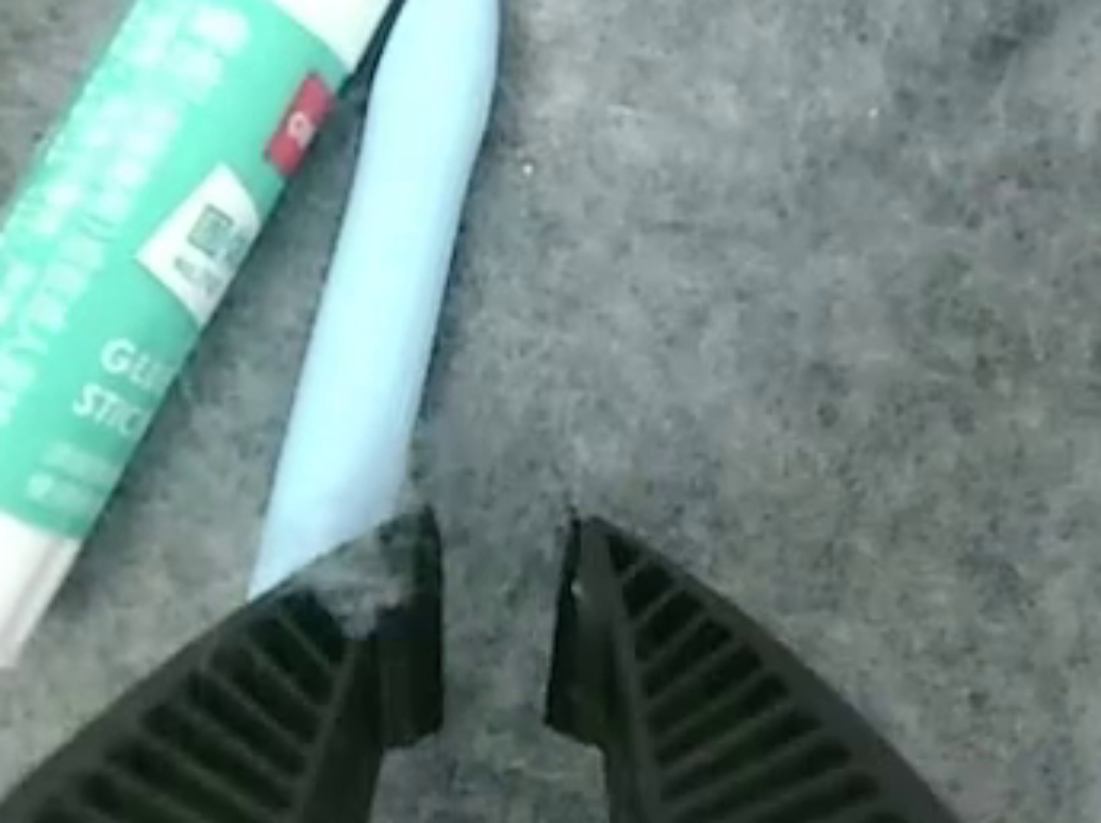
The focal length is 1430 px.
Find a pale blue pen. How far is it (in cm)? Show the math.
Location: (336, 486)
Edge pixels: (335, 247), (449, 276)
Apparent size = sqrt((449 - 335)^2 + (276 - 247)^2) = 118 px
Real size ≈ 1.1 cm
Distance from the camera = focal length * real size / apparent size = 1430 * 1.1 / 118 = 13.3 cm
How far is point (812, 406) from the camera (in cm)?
14.3
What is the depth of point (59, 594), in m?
0.13
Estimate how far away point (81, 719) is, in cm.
13.1
